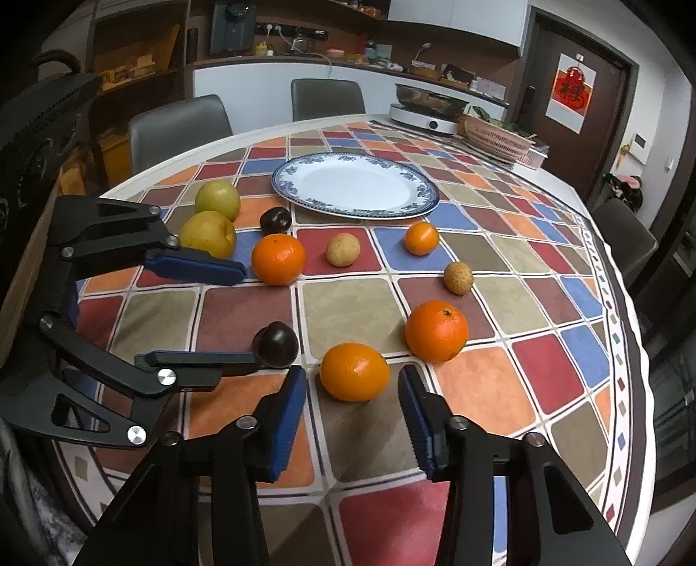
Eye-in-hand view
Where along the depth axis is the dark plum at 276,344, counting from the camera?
14.0 centimeters

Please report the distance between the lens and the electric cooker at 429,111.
66.8 centimeters

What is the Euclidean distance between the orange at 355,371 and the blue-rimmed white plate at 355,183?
27.6 centimeters

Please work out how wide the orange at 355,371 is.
3.7 centimeters

